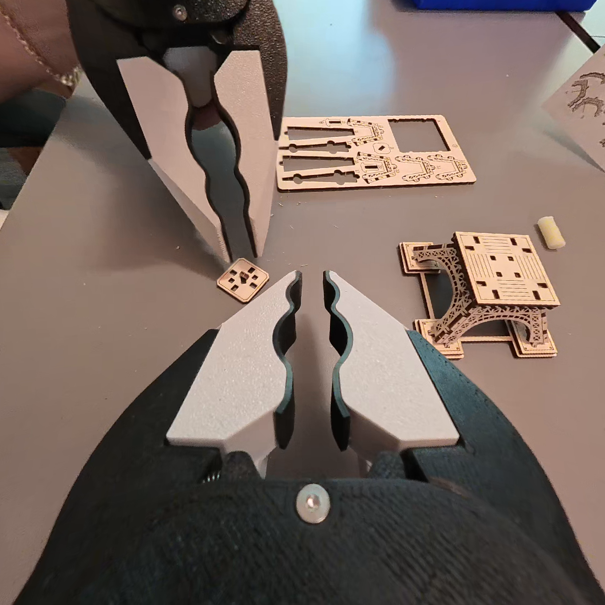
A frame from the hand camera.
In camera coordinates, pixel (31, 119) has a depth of 30.6 centimeters.
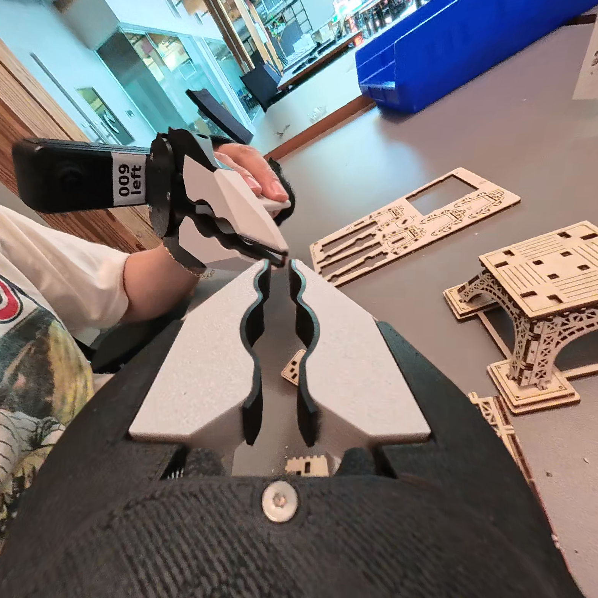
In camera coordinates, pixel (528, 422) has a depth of 14.1 centimeters.
